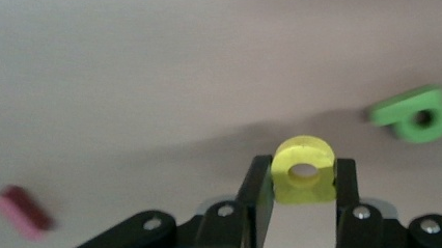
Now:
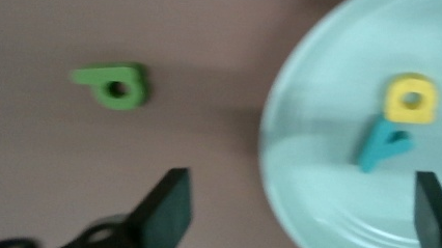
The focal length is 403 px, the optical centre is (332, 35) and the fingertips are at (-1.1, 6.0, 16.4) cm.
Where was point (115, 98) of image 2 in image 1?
[423, 129]
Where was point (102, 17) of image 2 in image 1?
[393, 43]
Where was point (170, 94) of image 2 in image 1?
out of view
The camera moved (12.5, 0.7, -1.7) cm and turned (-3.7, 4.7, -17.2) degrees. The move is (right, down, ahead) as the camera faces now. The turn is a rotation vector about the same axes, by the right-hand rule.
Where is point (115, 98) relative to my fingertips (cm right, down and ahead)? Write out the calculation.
Match in image 1: (423, 129)
Lens distortion: small
Corrected for the turn = (423, 129) rotated by (3.7, -4.7, 17.2) degrees = (361, 118)
Parallax in x = 361 - 115 = 246 px
Pixels from centre = 361 - 332 = 29 px
Depth = (focal length * move right - pixels from centre * move ahead) / parallax = (403 * 12.5 - 29 * (-1.7)) / 246 = (5037.5 - (-49.3)) / 246 = 5086.8 / 246 = 20.7 cm
Right of the camera ~ -11.3 cm
Down from the camera ~ 3.3 cm
From the fingertips = (right, down, depth) - fingertips = (-11.3, 3.3, 20.7) - (-1.1, 6.0, 16.4) = (-10.2, -2.7, 4.3) cm
Is that point where the fingertips would close? no
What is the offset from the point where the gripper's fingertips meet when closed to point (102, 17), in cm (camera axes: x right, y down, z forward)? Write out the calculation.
Match in image 1: (393, 43)
Lens distortion: small
Corrected for the turn = (393, 43) rotated by (3.7, -4.7, 17.2) degrees = (359, 30)
Parallax in x = 359 - 102 = 257 px
Pixels from centre = 359 - 332 = 27 px
Depth = (focal length * move right - pixels from centre * move ahead) / parallax = (403 * 12.5 - 27 * (-1.7)) / 257 = (5037.5 - (-45.9)) / 257 = 5083.4 / 257 = 19.8 cm
Right of the camera = (x - centre x) * depth / focal length = (102 - 332) * 19.8 / 403 = -11.3 cm
Down from the camera = (y - centre y) * depth / focal length = (17 - 35) * 19.8 / 403 = -0.9 cm
From the fingertips = (right, down, depth) - fingertips = (-11.3, -0.9, 19.8) - (-1.1, 6.0, 16.4) = (-10.2, -6.9, 3.4) cm
Is that point where the fingertips would close? no
